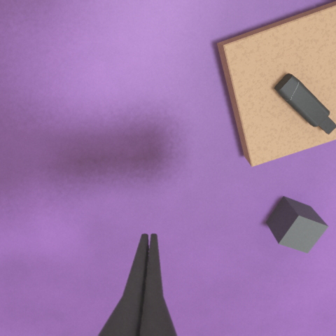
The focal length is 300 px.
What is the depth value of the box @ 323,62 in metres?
0.193 meters.

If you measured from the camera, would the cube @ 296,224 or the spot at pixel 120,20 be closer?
The spot at pixel 120,20.

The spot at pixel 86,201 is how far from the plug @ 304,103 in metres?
0.180 meters.

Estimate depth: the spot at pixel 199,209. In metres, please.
0.261 meters.

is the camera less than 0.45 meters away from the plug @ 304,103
Yes.

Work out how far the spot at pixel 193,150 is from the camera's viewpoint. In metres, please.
0.237 meters.

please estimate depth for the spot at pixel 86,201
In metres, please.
0.251 meters.

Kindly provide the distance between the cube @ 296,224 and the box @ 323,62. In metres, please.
0.122 meters.

